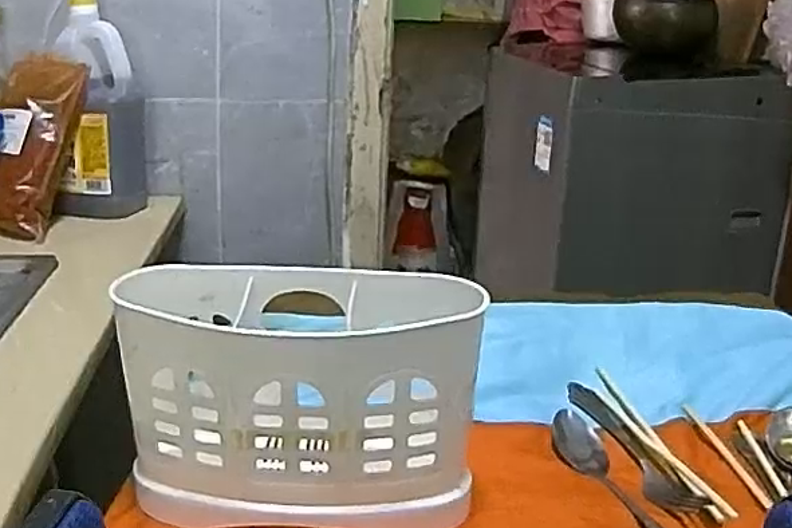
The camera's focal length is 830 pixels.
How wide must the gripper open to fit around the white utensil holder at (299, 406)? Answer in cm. 18 centimeters wide.
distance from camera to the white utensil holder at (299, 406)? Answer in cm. Maybe 38 centimeters.
